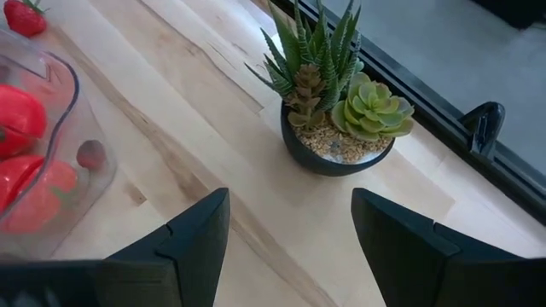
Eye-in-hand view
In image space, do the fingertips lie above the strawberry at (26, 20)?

no

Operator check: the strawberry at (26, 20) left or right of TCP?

left

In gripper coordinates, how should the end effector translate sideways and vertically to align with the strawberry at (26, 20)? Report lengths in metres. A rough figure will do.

left 0.25, up 0.08

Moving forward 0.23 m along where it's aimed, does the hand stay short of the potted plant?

no

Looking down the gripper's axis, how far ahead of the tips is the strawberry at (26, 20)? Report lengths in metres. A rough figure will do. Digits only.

0.20

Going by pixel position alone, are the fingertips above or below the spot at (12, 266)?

above

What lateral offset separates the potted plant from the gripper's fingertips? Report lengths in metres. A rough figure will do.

right 0.05

